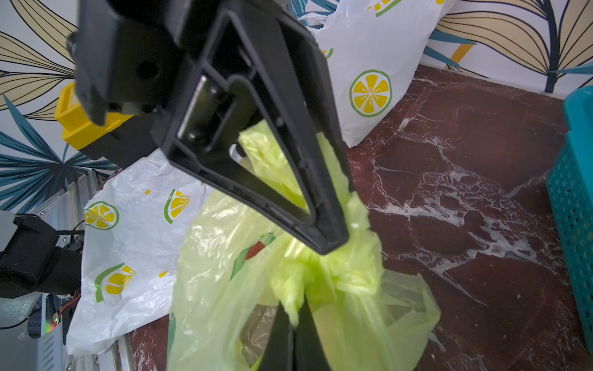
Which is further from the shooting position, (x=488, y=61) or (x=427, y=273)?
(x=488, y=61)

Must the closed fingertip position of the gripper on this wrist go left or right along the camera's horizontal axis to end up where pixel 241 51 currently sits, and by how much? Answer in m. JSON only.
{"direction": "left", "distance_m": 0.017}

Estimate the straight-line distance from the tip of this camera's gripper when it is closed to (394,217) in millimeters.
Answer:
251

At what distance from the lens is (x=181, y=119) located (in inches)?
3.18

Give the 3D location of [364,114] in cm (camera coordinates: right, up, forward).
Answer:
(11.5, 10.1, 33.0)

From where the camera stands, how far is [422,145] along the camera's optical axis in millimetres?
348

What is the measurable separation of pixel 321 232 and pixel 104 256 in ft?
1.330

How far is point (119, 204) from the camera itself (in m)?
0.405

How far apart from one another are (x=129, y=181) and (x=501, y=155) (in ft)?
2.142

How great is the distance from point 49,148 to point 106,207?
0.911 feet

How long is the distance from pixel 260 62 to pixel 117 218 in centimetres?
46.7

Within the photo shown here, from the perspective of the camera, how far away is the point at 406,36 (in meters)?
0.314

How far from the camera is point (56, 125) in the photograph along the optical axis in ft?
1.592

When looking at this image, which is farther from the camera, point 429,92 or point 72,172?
point 72,172

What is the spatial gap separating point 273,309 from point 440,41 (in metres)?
0.555

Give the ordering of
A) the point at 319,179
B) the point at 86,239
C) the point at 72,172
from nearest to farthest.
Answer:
the point at 319,179, the point at 86,239, the point at 72,172

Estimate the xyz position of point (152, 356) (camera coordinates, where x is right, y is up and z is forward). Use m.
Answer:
(-0.190, -0.221, 0.284)

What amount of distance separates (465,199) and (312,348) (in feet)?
1.061

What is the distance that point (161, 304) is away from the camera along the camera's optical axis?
25.2cm

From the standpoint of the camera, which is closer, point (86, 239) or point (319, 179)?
point (319, 179)

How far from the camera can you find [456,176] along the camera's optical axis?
12.04 inches

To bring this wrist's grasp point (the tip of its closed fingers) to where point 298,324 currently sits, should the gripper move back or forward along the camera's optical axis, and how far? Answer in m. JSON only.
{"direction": "back", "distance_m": 0.022}

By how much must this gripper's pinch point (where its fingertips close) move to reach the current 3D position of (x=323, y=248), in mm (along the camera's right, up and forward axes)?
(13, 26, -10)

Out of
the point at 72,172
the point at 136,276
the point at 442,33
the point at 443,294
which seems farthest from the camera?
the point at 72,172

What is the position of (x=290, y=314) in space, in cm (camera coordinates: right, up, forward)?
(0.0, -4.5, 7.6)

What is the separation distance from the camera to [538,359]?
0.647 feet

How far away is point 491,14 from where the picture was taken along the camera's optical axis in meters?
0.354
